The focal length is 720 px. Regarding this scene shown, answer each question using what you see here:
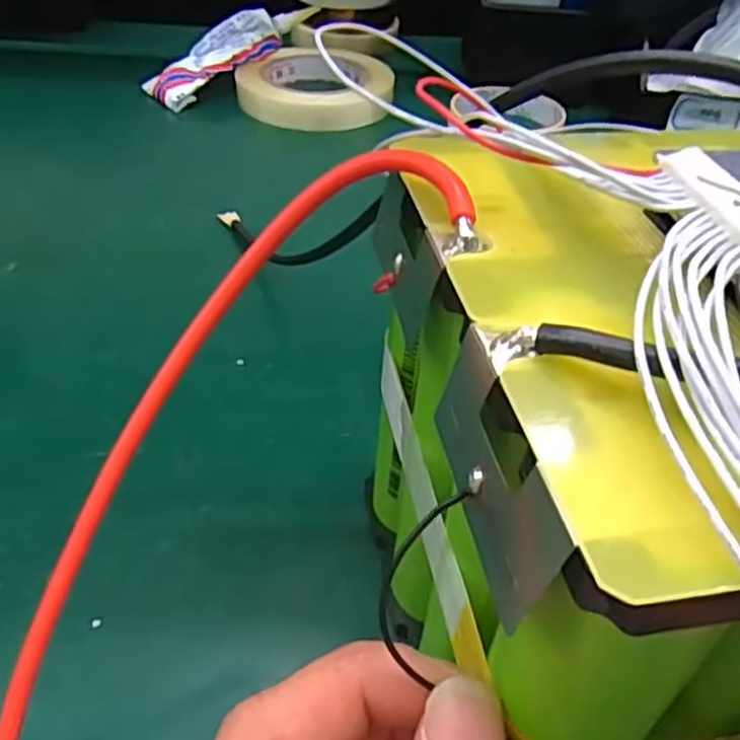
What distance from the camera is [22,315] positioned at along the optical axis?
0.358m

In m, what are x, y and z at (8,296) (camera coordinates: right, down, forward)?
(-0.185, -0.038, 0.368)

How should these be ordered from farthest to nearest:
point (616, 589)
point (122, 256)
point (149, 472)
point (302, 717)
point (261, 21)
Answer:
point (261, 21)
point (122, 256)
point (149, 472)
point (302, 717)
point (616, 589)

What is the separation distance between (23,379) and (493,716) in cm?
26.6

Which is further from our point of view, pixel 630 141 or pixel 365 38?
pixel 365 38

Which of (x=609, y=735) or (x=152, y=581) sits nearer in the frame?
(x=609, y=735)

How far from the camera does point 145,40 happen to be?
630 mm

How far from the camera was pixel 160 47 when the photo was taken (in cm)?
62.1

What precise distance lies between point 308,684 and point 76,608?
0.132m

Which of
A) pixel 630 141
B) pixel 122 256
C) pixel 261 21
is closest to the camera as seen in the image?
pixel 630 141

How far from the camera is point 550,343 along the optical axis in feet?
0.403

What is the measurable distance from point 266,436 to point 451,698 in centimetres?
18.5

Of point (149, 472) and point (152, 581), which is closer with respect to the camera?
point (152, 581)

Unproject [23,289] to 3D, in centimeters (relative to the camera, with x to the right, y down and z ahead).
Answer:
(-18.0, -4.2, 37.5)

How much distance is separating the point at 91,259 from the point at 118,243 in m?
0.022

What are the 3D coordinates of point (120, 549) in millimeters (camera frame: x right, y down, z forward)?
(-88, 64, 254)

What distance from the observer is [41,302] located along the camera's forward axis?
366mm

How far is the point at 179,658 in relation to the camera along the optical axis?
24.0 centimetres

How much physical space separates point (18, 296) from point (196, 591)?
202 millimetres

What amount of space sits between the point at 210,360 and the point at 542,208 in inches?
8.14

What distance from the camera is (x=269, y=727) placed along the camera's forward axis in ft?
0.424

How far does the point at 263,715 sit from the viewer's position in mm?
131

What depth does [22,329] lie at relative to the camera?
1.148 feet
